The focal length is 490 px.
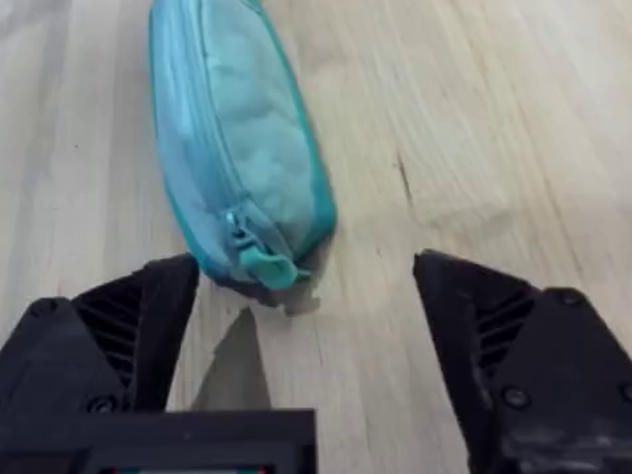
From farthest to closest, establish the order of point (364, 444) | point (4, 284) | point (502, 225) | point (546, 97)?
point (4, 284)
point (546, 97)
point (502, 225)
point (364, 444)

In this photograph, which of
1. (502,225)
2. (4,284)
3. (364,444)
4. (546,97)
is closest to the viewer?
(364,444)

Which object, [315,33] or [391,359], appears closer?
[391,359]

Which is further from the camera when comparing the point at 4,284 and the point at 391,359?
the point at 4,284

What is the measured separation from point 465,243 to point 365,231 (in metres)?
0.049

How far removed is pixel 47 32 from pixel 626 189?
0.431 meters

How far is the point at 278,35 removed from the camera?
329mm

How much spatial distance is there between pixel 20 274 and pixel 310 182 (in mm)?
194

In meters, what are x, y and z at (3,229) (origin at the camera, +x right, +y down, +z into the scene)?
(-0.206, -0.005, 0.315)

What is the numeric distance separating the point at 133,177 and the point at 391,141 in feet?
0.534

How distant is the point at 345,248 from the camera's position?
0.251 m

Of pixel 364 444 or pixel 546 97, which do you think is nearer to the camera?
pixel 364 444

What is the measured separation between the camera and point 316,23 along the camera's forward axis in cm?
32.6

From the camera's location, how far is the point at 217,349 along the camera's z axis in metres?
0.244

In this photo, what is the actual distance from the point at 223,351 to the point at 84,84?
242 mm

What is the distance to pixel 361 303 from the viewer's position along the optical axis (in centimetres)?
23.7

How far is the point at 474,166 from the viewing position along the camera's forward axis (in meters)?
0.253

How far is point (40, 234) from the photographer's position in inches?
12.00

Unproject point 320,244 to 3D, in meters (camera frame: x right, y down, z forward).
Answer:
(0.002, 0.004, 0.255)

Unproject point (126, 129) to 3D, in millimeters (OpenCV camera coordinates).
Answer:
(-129, -73, 326)

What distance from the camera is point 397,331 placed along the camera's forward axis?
0.745 ft

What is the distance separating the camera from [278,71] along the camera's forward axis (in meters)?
0.254

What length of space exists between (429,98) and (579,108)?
7.7cm
